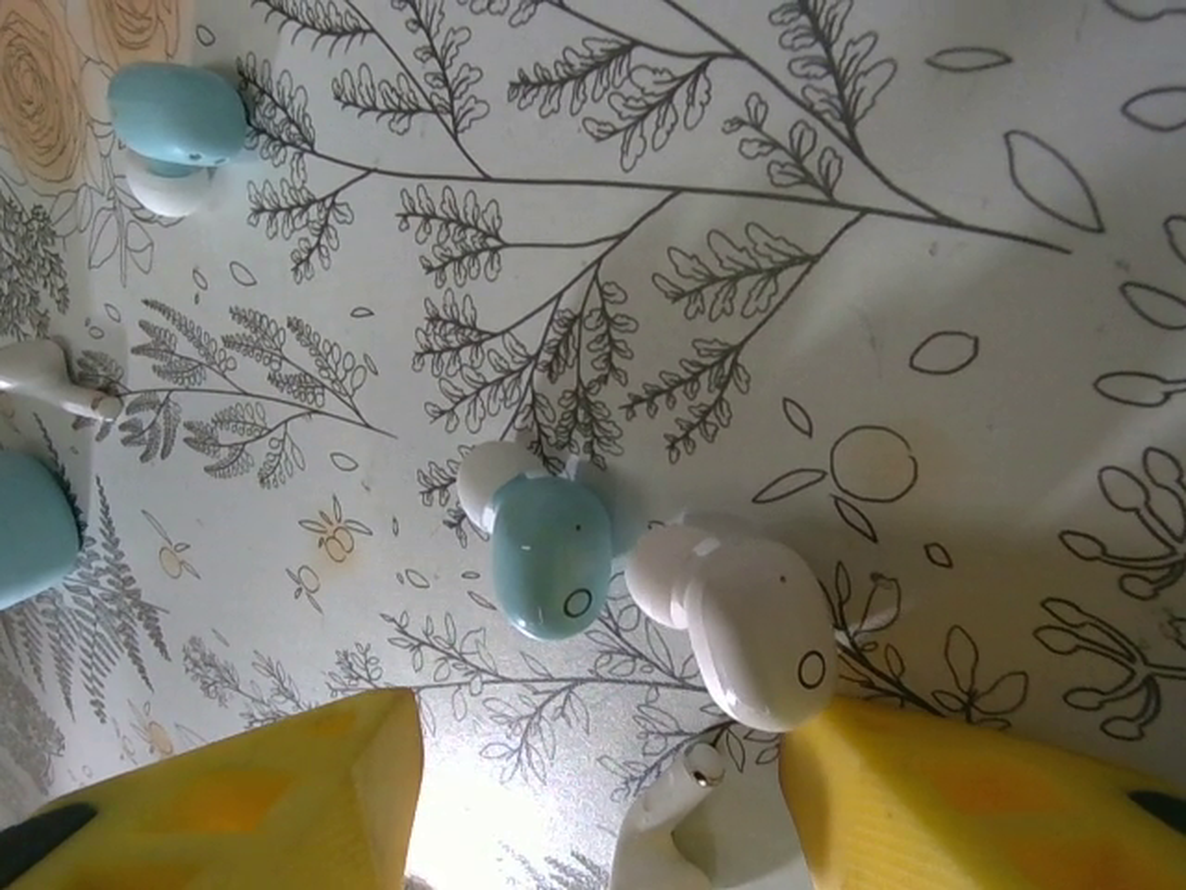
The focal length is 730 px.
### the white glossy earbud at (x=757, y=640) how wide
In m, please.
0.016 m

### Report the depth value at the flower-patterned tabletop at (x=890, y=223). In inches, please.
2.8 in

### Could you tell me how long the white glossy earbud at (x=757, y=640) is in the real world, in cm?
2.6 cm

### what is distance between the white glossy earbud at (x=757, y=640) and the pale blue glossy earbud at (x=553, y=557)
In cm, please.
2.7 cm

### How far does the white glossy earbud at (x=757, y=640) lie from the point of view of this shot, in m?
0.073 m

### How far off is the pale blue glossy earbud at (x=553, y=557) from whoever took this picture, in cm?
8.9 cm

